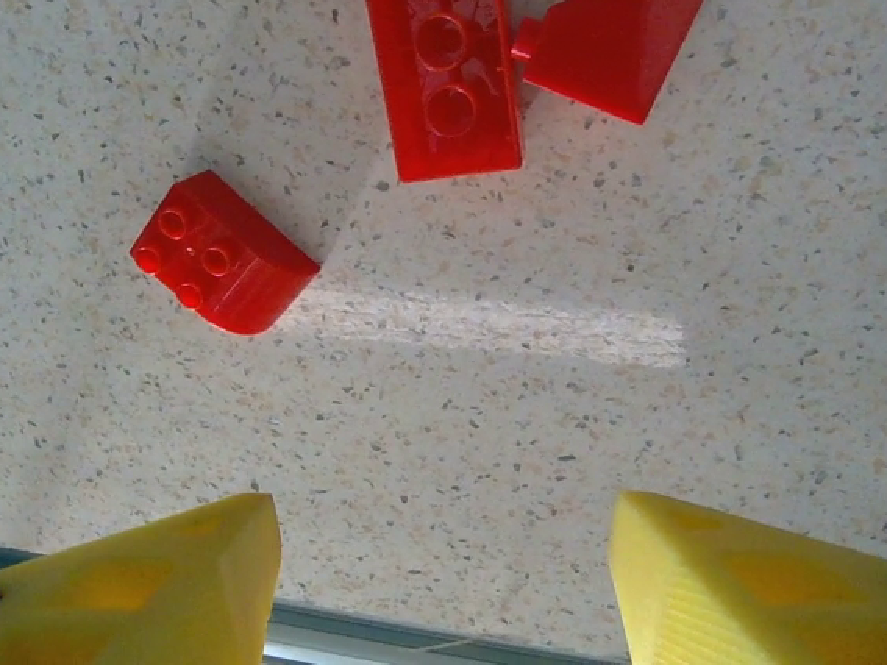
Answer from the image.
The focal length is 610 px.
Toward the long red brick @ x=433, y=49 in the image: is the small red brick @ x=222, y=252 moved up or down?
Up.
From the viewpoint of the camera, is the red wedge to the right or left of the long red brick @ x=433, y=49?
Right.
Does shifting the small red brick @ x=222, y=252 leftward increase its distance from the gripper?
Yes.
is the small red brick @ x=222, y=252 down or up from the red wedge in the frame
Down.
